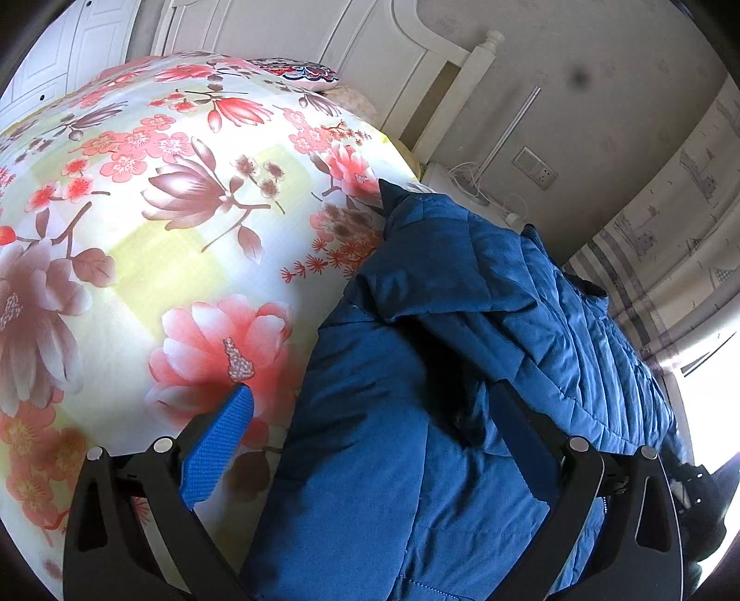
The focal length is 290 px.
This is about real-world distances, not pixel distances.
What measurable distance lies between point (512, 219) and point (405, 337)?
0.892m

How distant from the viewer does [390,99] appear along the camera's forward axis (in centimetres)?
79.5

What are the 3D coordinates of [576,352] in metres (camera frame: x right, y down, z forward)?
(0.147, 0.034, 0.165)

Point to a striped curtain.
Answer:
(670, 230)

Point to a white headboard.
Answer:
[416,60]

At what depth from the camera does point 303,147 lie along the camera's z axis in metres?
0.217

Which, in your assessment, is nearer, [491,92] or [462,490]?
[462,490]

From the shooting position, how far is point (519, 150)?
2.671 feet

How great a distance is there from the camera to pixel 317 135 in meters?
0.237

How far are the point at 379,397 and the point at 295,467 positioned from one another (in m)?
0.048

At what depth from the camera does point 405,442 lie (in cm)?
11.4

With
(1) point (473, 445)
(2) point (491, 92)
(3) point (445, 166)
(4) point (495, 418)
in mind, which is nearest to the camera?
(4) point (495, 418)

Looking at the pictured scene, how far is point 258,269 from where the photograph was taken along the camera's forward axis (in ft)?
0.502

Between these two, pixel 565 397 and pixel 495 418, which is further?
pixel 565 397

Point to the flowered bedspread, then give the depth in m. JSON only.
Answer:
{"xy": [162, 230], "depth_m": 0.111}

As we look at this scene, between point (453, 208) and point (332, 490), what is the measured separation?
200 mm

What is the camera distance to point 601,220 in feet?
2.800

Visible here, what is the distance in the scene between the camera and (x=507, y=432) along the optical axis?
0.297 feet

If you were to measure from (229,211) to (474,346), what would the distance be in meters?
0.154

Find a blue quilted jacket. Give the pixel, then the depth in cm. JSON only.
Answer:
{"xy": [462, 301], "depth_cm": 13.4}

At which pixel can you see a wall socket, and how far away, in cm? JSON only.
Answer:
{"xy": [533, 162], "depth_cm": 82.4}

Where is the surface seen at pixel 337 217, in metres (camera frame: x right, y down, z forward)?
(-0.027, -0.069, 0.217)
